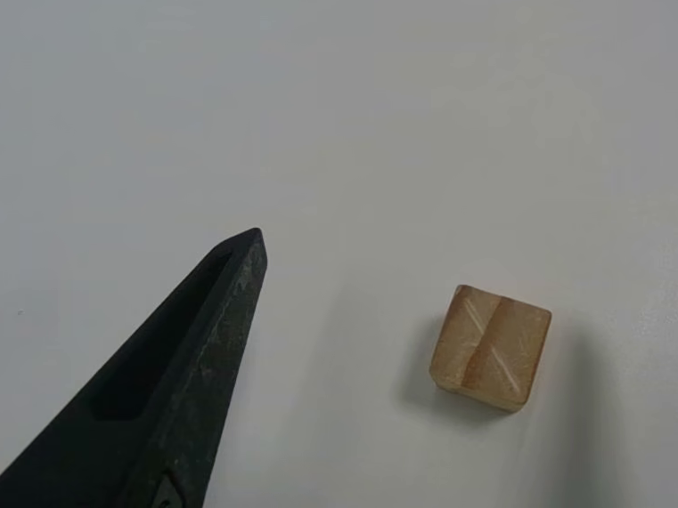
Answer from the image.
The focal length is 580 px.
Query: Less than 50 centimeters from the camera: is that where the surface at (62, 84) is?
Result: yes
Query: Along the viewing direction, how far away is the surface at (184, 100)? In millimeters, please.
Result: approximately 227 millimeters
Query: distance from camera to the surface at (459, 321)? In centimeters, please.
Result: approximately 14.4 centimeters
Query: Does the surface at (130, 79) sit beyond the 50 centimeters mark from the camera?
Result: no
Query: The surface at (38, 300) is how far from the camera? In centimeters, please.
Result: approximately 21.1 centimeters
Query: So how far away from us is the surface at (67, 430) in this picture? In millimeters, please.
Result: approximately 79 millimeters
